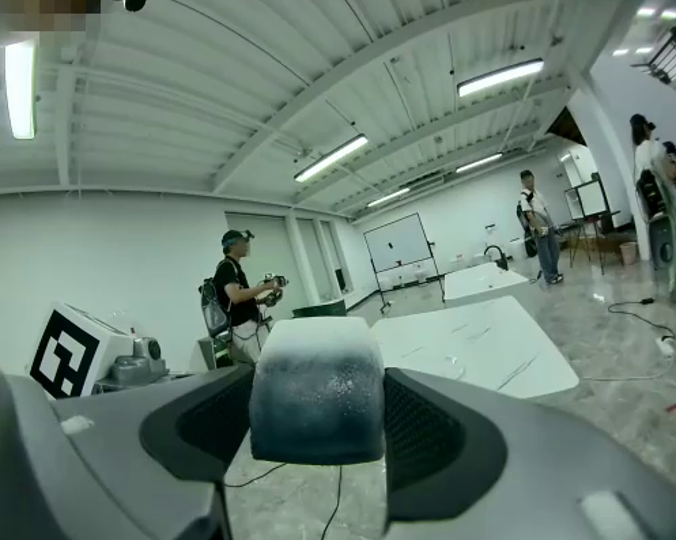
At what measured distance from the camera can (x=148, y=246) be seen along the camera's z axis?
1.869 m

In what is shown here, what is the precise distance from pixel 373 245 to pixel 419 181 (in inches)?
86.21

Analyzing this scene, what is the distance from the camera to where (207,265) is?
2.493 m

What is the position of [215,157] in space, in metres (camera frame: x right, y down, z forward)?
(-1.521, -1.427, 2.115)

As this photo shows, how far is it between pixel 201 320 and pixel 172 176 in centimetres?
193.5

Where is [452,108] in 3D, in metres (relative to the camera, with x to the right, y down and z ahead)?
(1.769, -2.425, 2.406)

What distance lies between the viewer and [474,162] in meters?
4.024

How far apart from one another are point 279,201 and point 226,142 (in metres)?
1.860

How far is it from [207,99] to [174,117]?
0.364 m

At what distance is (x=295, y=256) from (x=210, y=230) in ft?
6.262

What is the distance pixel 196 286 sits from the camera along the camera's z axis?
2294mm

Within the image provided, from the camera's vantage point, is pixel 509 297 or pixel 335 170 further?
pixel 335 170

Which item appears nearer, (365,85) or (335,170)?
(365,85)

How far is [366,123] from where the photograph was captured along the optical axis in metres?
2.462

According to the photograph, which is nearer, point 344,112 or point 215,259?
point 344,112

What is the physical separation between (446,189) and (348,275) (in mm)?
3344

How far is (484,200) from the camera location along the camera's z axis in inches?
168.37

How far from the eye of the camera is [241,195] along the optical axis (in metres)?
3.034

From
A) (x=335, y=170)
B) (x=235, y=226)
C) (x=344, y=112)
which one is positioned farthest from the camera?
(x=335, y=170)

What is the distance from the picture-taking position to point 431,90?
1984 millimetres

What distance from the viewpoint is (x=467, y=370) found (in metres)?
0.465

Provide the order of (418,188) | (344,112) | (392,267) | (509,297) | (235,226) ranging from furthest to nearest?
1. (418,188)
2. (392,267)
3. (235,226)
4. (344,112)
5. (509,297)

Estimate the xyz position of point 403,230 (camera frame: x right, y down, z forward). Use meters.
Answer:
(1.309, -0.784, 3.978)
